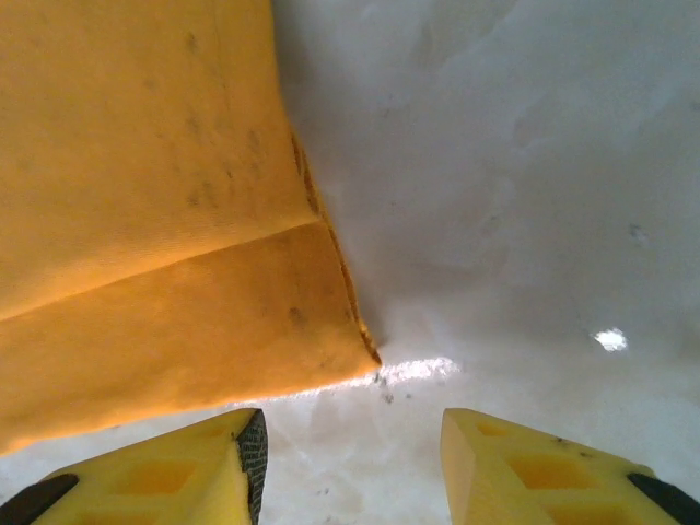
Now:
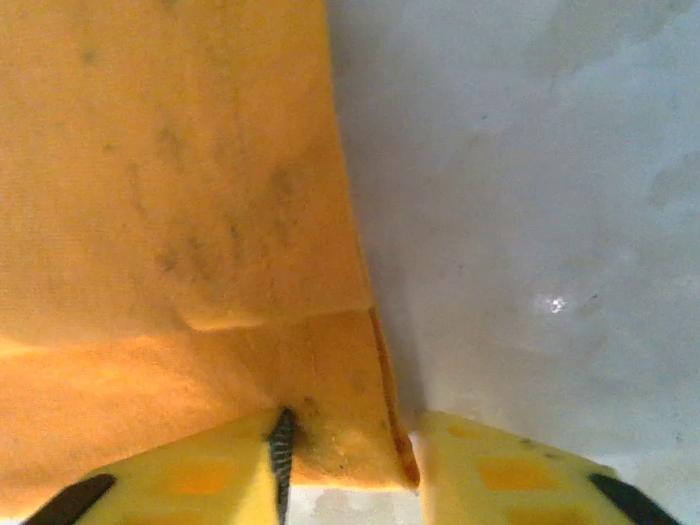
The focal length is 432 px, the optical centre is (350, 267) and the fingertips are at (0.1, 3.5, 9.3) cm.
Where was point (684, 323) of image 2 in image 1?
[562, 233]
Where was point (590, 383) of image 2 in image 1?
[504, 289]
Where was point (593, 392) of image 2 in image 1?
[508, 297]
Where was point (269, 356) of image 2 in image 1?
[260, 267]
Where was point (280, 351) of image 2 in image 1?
[267, 262]
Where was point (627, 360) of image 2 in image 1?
[528, 268]
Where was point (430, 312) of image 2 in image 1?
[376, 240]
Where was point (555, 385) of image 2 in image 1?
[477, 293]
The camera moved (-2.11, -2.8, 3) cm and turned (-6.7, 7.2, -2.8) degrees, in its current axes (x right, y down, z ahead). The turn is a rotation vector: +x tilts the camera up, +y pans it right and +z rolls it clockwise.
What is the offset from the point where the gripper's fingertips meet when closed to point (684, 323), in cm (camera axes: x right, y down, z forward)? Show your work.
In image 1: (562, 233)
Lens distortion: small
With the camera's turn undone = (562, 233) rotated by (6.7, -7.2, 2.8) degrees = (503, 193)
Shift in x = 503 - 684 = -181 px
Pixels from centre = 503 - 350 = 153 px
Depth = (focal length * move right - pixels from centre * move ahead) / shift = (432 * (-2.11) - 153 * 3) / (-181) = (-911.52 - 459) / (-181) = -1370.52 / (-181) = 7.6 cm
Right of the camera = (x - centre x) * depth / focal length = (684 - 350) * 7.6 / 432 = 5.9 cm
Down from the camera = (y - centre y) * depth / focal length = (323 - 267) * 7.6 / 432 = 1.0 cm
From the fingertips = (right, down, depth) - fingertips = (5.9, 1.0, 7.6) - (0.1, 3.5, 9.3) = (5.8, -2.5, -1.7) cm
Would closing now pinch that exact spot? no
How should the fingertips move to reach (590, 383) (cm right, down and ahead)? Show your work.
In image 1: (504, 289)
Lens distortion: small
With the camera's turn undone = (504, 289) rotated by (6.7, -7.2, 2.8) degrees = (445, 244)
Shift in x = 445 - 590 = -145 px
Pixels from centre = 445 - 350 = 95 px
Depth = (focal length * move right - pixels from centre * move ahead) / shift = (432 * (-2.11) - 95 * 3) / (-145) = (-911.52 - 285) / (-145) = -1196.52 / (-145) = 8.3 cm
Right of the camera = (x - centre x) * depth / focal length = (590 - 350) * 8.3 / 432 = 4.6 cm
Down from the camera = (y - centre y) * depth / focal length = (383 - 267) * 8.3 / 432 = 2.2 cm
From the fingertips = (right, down, depth) - fingertips = (4.6, 2.2, 8.3) - (0.1, 3.5, 9.3) = (4.5, -1.3, -1.0) cm
Would closing now pinch that exact spot? maybe
